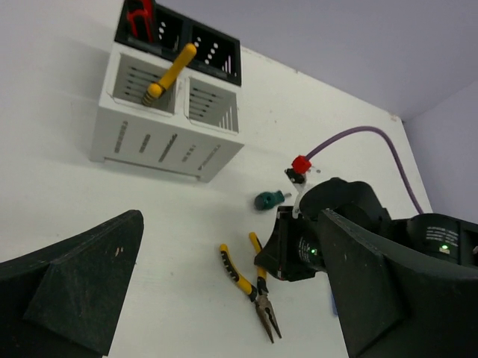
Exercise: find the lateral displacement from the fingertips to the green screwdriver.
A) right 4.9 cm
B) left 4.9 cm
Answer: A
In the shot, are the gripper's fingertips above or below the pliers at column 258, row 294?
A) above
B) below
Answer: A
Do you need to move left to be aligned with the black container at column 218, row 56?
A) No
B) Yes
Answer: B
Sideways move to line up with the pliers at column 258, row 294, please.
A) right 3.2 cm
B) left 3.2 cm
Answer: A
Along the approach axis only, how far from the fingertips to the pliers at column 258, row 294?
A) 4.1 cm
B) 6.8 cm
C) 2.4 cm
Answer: B
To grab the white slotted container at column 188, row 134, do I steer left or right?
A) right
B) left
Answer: B
